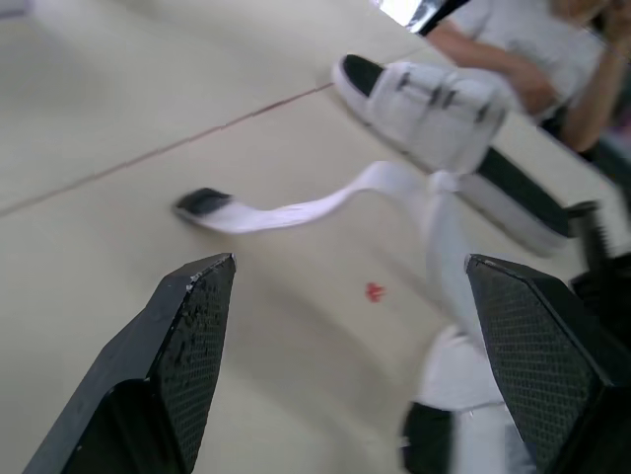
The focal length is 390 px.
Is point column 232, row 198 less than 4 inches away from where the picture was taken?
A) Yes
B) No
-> B
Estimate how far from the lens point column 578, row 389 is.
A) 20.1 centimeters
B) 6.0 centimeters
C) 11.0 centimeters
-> B
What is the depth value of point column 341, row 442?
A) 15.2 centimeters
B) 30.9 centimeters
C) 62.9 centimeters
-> A
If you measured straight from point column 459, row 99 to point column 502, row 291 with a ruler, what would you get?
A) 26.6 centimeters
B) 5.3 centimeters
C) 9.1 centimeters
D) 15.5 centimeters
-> A
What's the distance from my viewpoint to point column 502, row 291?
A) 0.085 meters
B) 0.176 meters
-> A
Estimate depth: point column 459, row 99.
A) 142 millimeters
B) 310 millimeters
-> B
